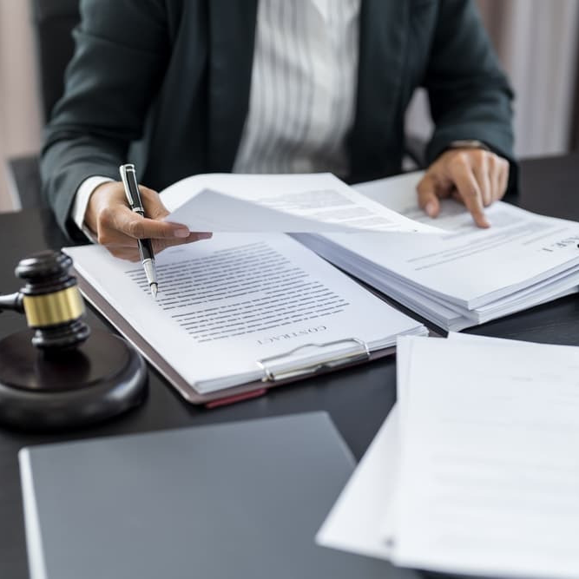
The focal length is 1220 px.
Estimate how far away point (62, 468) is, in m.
0.757
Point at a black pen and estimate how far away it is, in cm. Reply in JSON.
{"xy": [140, 210], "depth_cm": 103.1}
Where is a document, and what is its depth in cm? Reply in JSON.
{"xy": [244, 306], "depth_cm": 95.0}
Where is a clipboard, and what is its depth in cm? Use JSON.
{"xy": [246, 388], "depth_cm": 85.0}
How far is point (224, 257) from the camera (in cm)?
104.8
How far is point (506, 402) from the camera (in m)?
0.810
